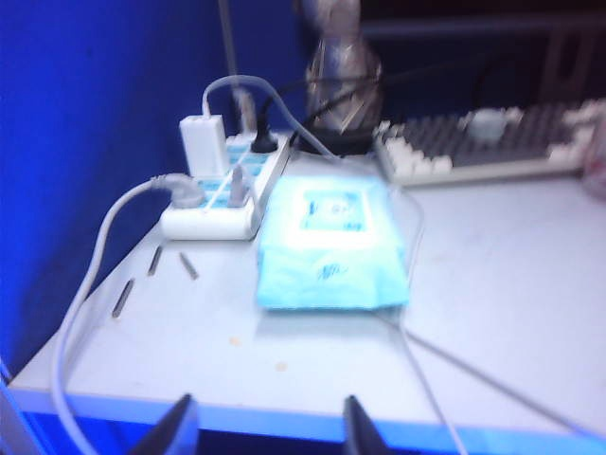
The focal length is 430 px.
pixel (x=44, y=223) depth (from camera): 344 millimeters.
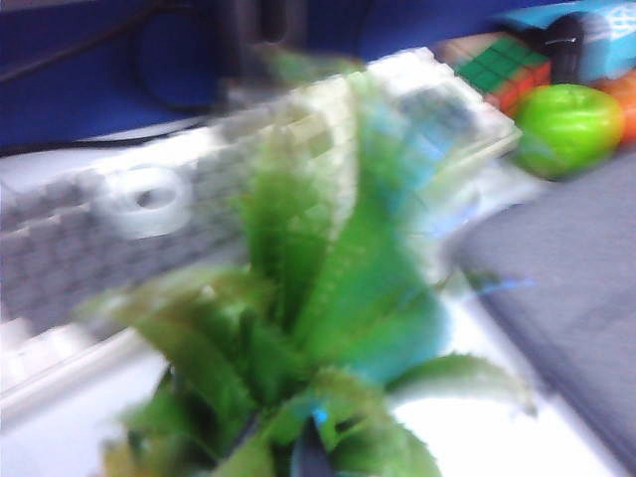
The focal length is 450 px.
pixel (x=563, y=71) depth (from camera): 428 millimeters.
